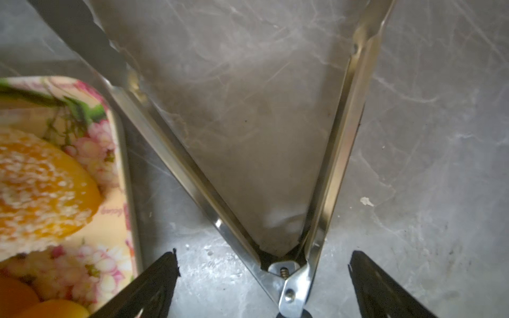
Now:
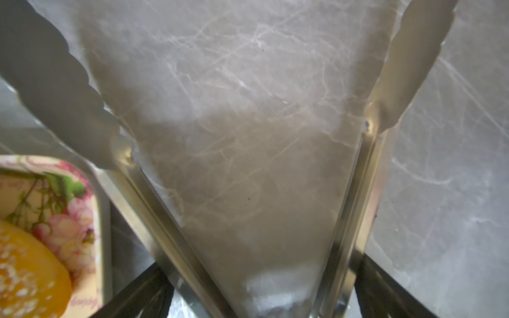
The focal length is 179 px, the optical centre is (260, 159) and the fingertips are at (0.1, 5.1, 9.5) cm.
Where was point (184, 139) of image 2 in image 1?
[183, 67]
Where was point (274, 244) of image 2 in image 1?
[271, 162]
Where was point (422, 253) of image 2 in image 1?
[407, 167]
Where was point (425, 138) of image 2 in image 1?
[414, 57]
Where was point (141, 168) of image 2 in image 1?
[148, 96]
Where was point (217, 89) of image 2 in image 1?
[210, 16]
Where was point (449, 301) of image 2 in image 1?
[430, 210]
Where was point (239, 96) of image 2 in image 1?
[232, 22]
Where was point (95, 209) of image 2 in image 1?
[112, 122]
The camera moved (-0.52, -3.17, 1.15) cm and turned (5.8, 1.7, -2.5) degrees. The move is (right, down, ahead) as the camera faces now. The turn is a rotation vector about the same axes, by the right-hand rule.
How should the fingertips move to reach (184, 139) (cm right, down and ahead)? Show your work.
Same point in image 1: (183, 67)
Lens distortion: small, but non-square pixels can throw off triangulation
Estimated depth ~ 9.7 cm
Right of the camera = (x - centre x) * depth / focal length = (184 - 260) * 9.7 / 179 = -4.1 cm
Down from the camera = (y - centre y) * depth / focal length = (139 - 159) * 9.7 / 179 = -1.1 cm
From the fingertips = (right, down, depth) - fingertips = (-4.1, -1.1, 9.7) - (0.1, 5.1, 9.5) = (-4.2, -6.2, 0.2) cm
If I closed now, would that point be between the fingertips? no
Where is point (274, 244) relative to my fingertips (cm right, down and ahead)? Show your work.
Same point in image 1: (271, 162)
Lens distortion: small, but non-square pixels can throw off triangulation
Estimated depth ~ 10.0 cm
Right of the camera ~ 0.8 cm
Down from the camera ~ 4.4 cm
From the fingertips = (right, down, depth) - fingertips = (0.8, 4.4, 10.0) - (0.1, 5.1, 9.5) = (0.7, -0.7, 0.5) cm
If I closed now, would that point be between the fingertips? maybe
